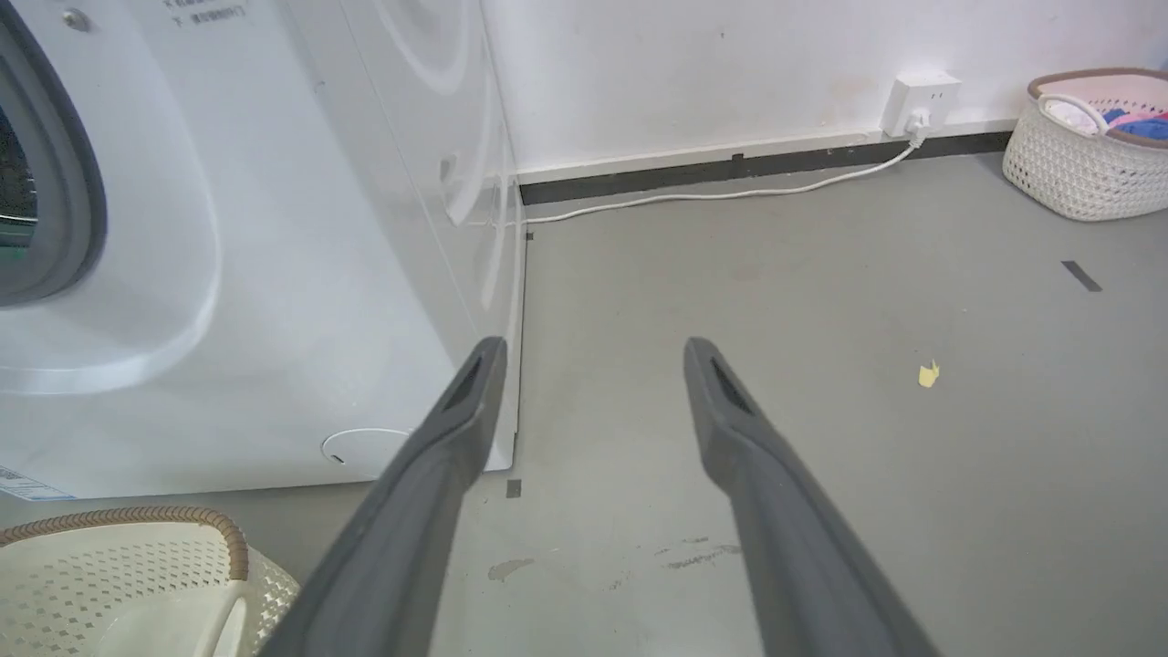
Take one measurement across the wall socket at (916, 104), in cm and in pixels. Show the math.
Physical span ≈ 11.3 cm
Edge pixels: (887, 104), (955, 104)
Apparent span = 955 − 887 = 68 px
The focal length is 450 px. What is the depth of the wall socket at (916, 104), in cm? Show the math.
Distance = focal length × physical span ÷ apparent span = 450 × 11.3 ÷ 68 = 74.8 cm
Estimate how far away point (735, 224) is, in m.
0.745
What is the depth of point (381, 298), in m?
0.274
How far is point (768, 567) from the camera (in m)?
0.065
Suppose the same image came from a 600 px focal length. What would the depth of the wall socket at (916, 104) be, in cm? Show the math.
Distance = focal length × physical span ÷ apparent span = 600 × 11.3 ÷ 68 = 99.7 cm
